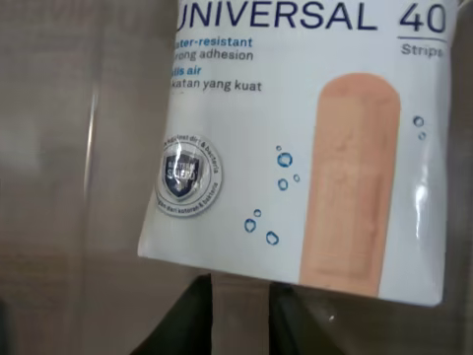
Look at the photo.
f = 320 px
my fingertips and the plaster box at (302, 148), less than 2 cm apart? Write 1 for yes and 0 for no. 0
